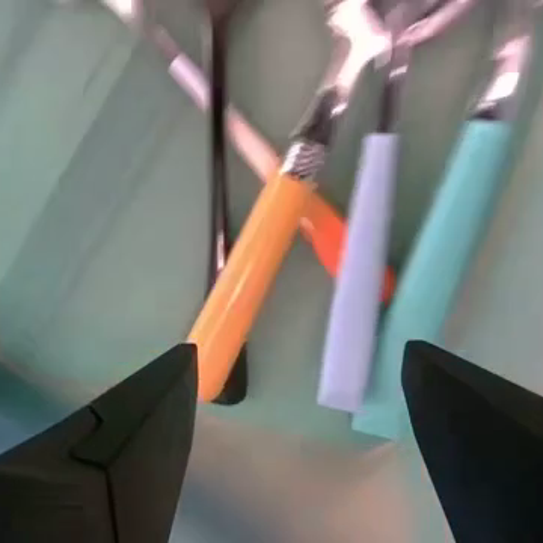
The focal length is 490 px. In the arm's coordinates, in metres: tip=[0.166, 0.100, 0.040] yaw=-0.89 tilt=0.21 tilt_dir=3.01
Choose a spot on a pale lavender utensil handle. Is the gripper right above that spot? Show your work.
Pale lavender utensil handle: pixel (353, 314)
Going straight down, the gripper lands at: (314, 257)
Gap right in the picture ≈ 0.012 m
Gap up in the picture ≈ -0.010 m
Picture right, in the arm's axes = (cos(yaw), sin(yaw)) = (cos(-0.89), sin(-0.89)) = (0.629, -0.777)
Picture up, in the arm's axes = (-sin(yaw), cos(yaw)) = (0.777, 0.629)
Move = gap right * picture right + gap up * picture up = 0.012 * (0.629, -0.777) + (-0.010) * (0.777, 0.629) = (0.000, -0.016) m
Target = tip + move = (0.166, 0.100) + (0.000, -0.016) = (0.166, 0.084) m
Distance to move = sqrt(0.000^2 + (-0.016)^2) = 0.016 m
Lined up (within 0.02 m)? 0.016 < 0.02, so yes
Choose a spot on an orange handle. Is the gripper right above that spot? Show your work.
Orange handle: pixel (233, 302)
Going straight down, the gripper lands at: (314, 257)
Gap right in the picture ≈ -0.023 m
Gap up in the picture ≈ -0.010 m
Picture right, in the arm's axes = (cos(yaw), sin(yaw)) = (cos(-0.89), sin(-0.89)) = (0.629, -0.777)
Picture up, in the arm's axes = (-sin(yaw), cos(yaw)) = (0.777, 0.629)
Move = gap right * picture right + gap up * picture up = -0.023 * (0.629, -0.777) + (-0.010) * (0.777, 0.629) = (-0.022, 0.012) m
Target = tip + move = (0.166, 0.100) + (-0.022, 0.012) = (0.144, 0.112) m
Distance to move = sqrt((-0.022)^2 + 0.012^2) = 0.025 m
Lined up (within 0.02 m)? 0.025 >= 0.02, so no
